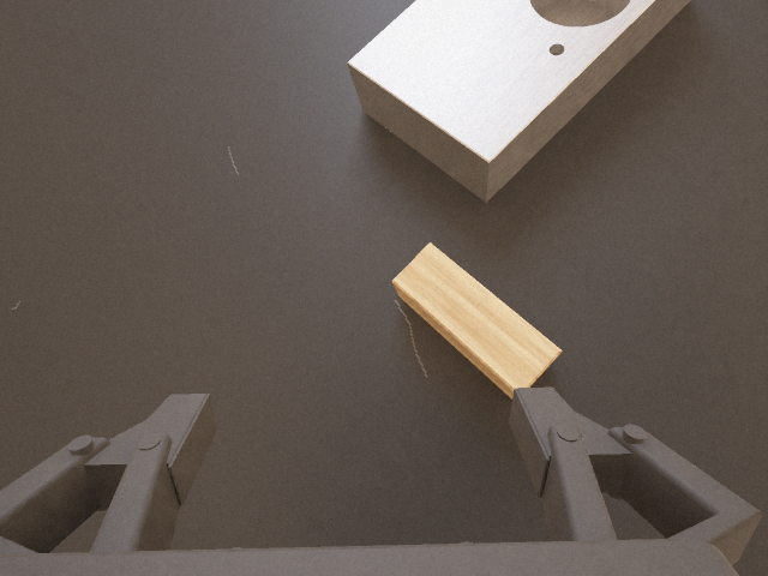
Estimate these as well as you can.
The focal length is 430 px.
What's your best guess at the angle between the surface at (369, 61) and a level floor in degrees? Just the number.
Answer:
0
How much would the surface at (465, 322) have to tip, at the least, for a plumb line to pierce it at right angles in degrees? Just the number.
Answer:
0
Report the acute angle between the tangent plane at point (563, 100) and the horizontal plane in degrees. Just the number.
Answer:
89
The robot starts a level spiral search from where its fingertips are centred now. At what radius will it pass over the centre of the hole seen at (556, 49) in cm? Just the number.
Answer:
15.9
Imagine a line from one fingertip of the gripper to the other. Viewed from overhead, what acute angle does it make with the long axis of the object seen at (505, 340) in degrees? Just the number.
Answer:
47
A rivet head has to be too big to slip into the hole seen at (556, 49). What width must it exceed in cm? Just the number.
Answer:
0.6
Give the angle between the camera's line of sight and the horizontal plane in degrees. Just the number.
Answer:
69
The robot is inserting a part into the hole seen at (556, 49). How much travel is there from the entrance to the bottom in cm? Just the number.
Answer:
0.4
